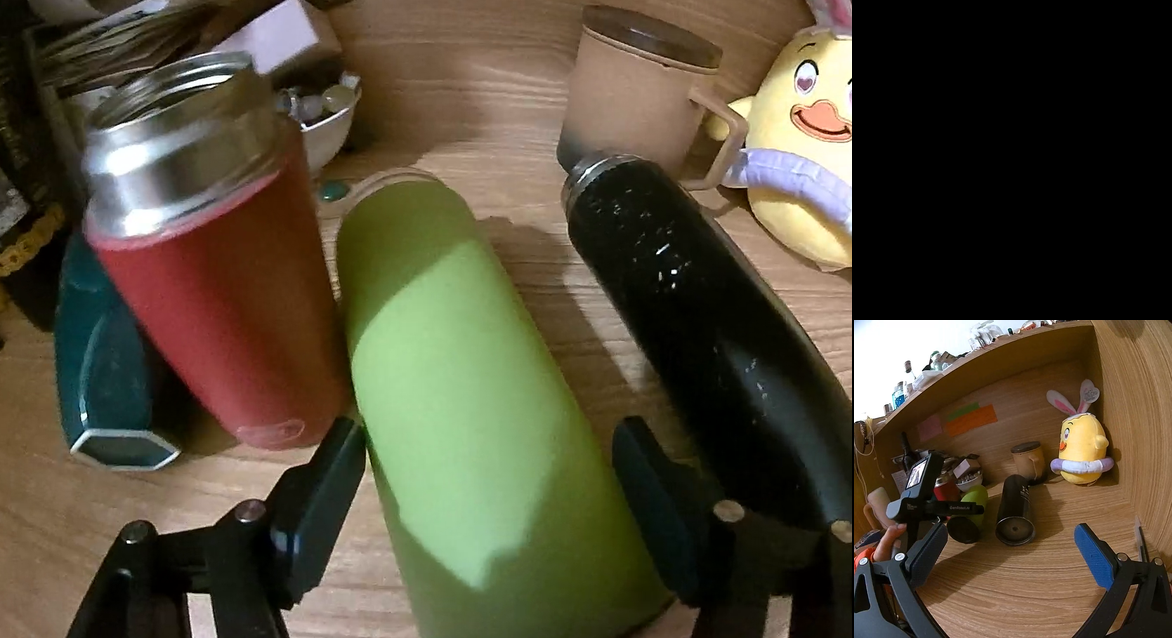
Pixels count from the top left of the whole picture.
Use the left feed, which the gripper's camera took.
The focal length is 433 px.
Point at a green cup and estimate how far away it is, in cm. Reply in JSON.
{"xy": [482, 393], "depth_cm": 10.2}
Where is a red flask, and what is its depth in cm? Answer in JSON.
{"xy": [208, 282], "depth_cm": 8.0}
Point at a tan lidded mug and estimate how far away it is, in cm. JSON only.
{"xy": [631, 86], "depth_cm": 20.4}
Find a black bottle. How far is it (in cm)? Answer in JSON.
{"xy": [722, 331], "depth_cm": 13.5}
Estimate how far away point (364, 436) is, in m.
0.115
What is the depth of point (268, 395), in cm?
11.8
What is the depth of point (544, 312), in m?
0.206
